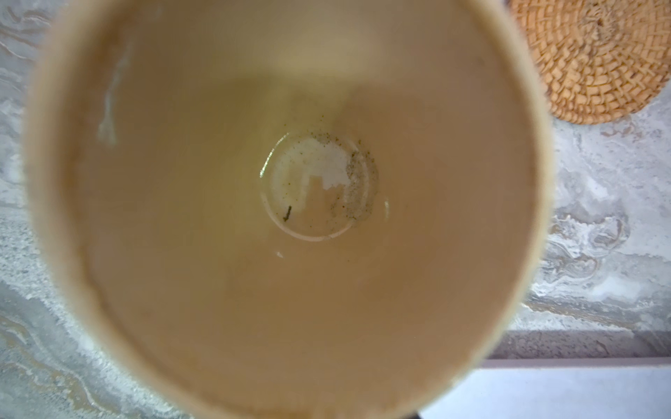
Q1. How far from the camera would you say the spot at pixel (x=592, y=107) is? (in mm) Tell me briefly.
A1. Its depth is about 136 mm.

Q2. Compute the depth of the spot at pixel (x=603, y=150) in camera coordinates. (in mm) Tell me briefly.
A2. It's roughly 145 mm from the lens.

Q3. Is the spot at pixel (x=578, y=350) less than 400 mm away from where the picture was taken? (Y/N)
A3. Y

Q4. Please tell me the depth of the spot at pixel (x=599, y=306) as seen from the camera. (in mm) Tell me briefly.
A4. 154 mm.

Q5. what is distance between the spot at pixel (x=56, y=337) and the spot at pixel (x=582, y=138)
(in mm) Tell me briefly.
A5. Roughly 327 mm.

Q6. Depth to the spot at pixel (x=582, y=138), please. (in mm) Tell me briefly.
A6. Roughly 143 mm.

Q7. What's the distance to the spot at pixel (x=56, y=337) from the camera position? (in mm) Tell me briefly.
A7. Approximately 132 mm.

